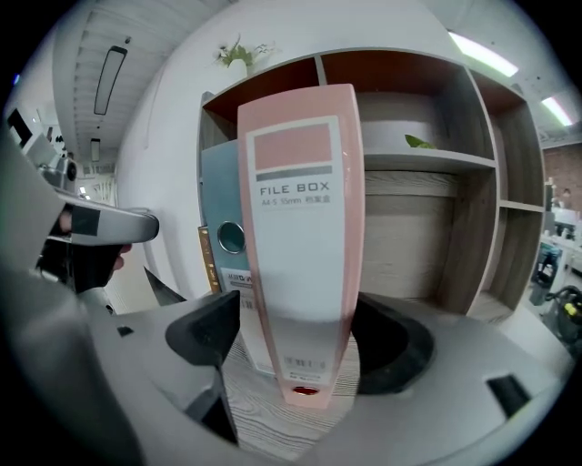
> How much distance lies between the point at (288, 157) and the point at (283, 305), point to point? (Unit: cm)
7.2 cm
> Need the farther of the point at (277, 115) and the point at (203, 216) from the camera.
the point at (203, 216)
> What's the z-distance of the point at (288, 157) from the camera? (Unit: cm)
5.3 cm
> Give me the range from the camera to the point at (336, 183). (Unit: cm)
5.1 cm
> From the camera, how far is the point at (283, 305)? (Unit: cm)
6.8 cm
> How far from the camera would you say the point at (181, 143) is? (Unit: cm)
51.7 cm
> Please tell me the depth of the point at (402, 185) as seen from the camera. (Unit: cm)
24.8 cm
